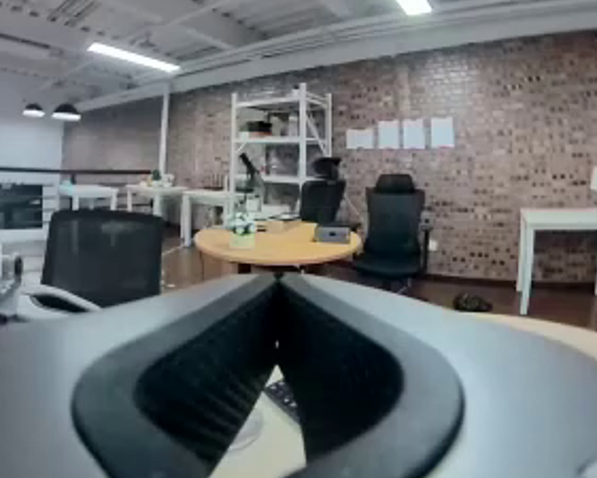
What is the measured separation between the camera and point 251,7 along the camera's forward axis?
2.881m

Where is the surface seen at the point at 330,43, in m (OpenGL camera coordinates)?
(0.385, 2.103, -3.051)

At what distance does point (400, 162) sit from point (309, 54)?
1.634 m

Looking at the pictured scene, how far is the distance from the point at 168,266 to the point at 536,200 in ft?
12.052

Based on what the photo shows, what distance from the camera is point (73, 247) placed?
112.2cm

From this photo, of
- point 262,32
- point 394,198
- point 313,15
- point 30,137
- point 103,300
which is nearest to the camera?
point 103,300

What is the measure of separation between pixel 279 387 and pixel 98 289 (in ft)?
2.705

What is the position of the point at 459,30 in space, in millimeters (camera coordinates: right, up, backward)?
(1608, 1849, -2431)

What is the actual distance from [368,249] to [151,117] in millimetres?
4024

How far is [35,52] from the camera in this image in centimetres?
332.5

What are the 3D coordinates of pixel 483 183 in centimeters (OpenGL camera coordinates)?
(173.6, 42.0, -281.0)

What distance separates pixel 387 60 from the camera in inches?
116.74

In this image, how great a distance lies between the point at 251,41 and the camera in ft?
11.600

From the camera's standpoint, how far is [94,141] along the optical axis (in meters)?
5.277

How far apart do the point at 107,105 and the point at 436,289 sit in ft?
19.424

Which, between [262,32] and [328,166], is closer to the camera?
[328,166]

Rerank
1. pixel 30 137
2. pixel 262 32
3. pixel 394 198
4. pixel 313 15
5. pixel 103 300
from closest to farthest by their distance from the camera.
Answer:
pixel 103 300, pixel 394 198, pixel 313 15, pixel 262 32, pixel 30 137

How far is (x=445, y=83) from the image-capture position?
8.990 feet

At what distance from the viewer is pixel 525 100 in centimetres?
241.0

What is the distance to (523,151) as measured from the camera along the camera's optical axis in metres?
2.547

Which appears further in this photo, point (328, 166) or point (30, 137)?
point (30, 137)

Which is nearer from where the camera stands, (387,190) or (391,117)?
(387,190)

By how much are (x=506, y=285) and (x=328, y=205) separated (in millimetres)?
1920
